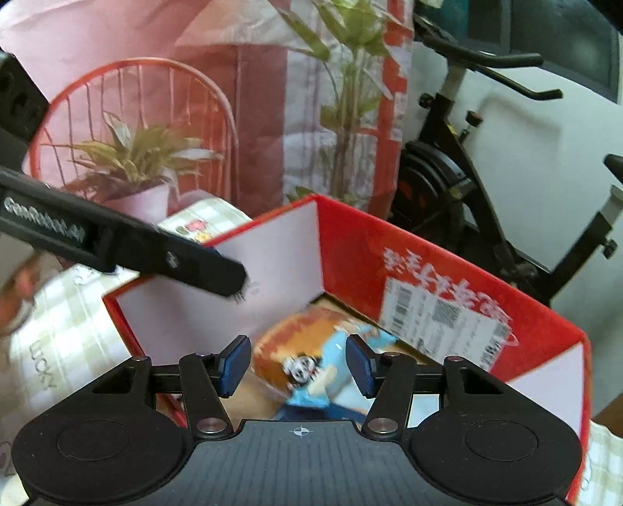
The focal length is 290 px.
Looking through the camera, the spot at pixel (109, 170) is about 412 millimeters away.
Between the spot at pixel (344, 392) and the spot at pixel (516, 427), the more distant from the lens is the spot at pixel (344, 392).
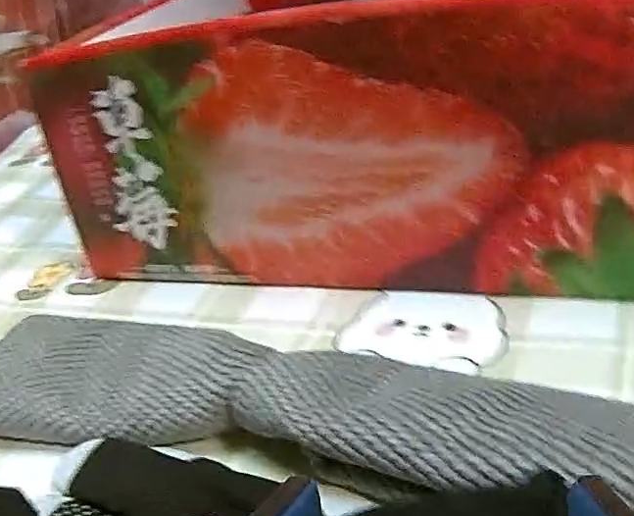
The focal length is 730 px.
Looking through the camera, the spot at pixel (16, 442) is about 291 millimeters away.
Between the spot at pixel (123, 462) and the spot at pixel (342, 229), the more distant from the lens is the spot at pixel (342, 229).
